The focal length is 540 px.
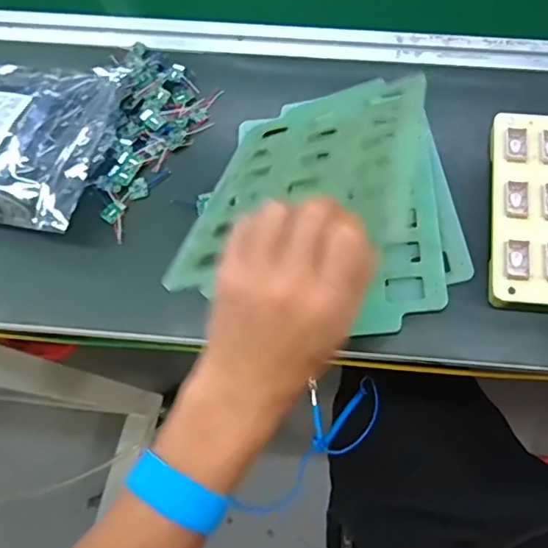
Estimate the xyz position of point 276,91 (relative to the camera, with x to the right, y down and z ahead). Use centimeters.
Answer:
(0.5, -18.8, 54.7)

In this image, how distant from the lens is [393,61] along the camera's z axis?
53.0cm

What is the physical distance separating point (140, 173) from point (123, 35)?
6.98 inches

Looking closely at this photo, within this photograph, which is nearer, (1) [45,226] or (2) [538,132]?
(2) [538,132]

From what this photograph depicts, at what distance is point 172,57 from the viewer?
1.913 feet

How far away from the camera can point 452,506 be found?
49.0 centimetres

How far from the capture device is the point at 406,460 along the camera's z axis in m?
0.53

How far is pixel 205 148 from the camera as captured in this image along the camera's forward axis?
0.54 metres

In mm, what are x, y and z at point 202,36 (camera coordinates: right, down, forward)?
(-74, -260, 590)

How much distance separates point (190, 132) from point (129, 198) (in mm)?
85

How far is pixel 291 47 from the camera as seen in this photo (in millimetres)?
563

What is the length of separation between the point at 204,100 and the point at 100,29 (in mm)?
162

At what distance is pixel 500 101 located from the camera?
1.643 feet

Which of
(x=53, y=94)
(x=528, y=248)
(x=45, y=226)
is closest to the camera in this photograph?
(x=528, y=248)

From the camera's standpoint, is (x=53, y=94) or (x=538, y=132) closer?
(x=538, y=132)

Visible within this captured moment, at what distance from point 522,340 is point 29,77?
52.8 cm

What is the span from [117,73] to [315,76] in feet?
0.64

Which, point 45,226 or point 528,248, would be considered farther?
point 45,226

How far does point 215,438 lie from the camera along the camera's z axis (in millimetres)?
325

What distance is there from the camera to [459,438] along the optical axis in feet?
1.73

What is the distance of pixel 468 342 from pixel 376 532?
198mm

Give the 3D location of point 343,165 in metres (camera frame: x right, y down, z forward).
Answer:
(0.052, -0.081, 0.390)

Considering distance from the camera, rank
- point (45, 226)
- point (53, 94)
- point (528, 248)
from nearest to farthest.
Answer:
point (528, 248)
point (45, 226)
point (53, 94)
